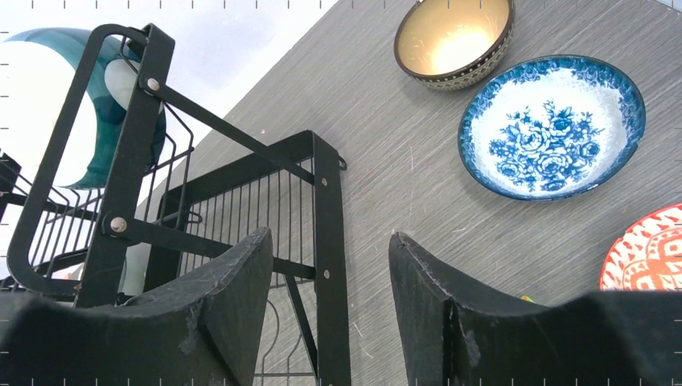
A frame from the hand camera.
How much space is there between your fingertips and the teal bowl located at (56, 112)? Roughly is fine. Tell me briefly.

Distance is 0.19 meters.

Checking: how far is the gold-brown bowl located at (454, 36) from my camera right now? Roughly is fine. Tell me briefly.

Looks like 0.36 meters.

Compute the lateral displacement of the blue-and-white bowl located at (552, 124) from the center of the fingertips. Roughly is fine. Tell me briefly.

0.18 meters to the right, roughly.

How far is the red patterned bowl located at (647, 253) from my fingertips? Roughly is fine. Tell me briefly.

approx 0.19 meters

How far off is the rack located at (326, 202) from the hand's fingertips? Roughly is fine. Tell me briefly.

roughly 0.21 meters

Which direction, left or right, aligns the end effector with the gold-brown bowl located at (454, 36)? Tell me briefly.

right

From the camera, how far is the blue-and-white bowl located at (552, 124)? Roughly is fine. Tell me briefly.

0.29 meters, roughly.

